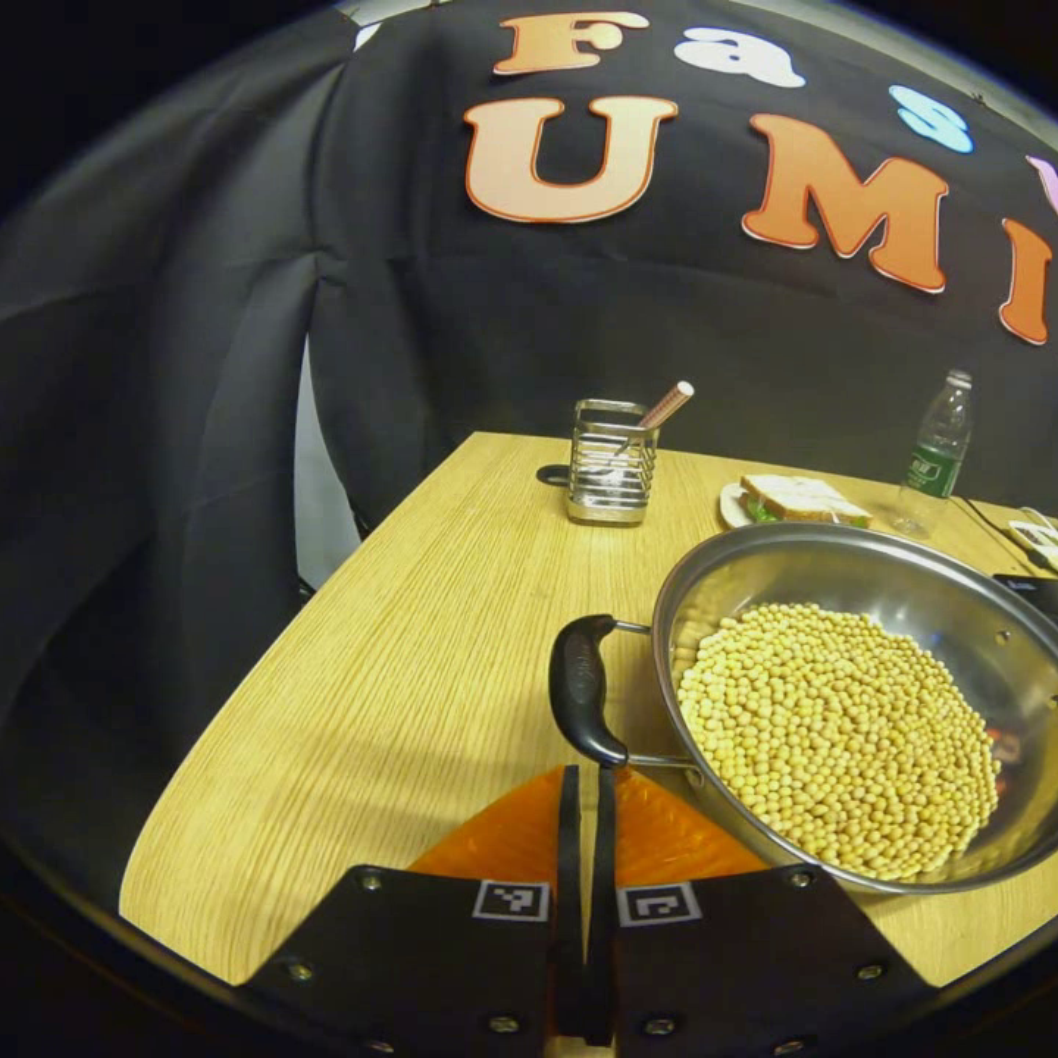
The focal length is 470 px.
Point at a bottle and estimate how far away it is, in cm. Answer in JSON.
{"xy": [944, 438], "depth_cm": 38.8}
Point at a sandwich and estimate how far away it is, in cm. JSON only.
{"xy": [781, 497], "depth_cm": 40.5}
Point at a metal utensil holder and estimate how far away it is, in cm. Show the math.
Position in the image: (612, 445)
Edge pixels: (571, 459), (654, 466)
Span in pixels = sqrt((654 - 571)**2 + (466 - 459)**2) = 83 px
Actual span ~ 7.1 cm
Distance = focal length * actual span / span in pixels = 470 * 7.1 / 83 = 40.2 cm
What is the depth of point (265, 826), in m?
0.130
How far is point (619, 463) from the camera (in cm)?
38.6
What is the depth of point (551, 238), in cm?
54.4
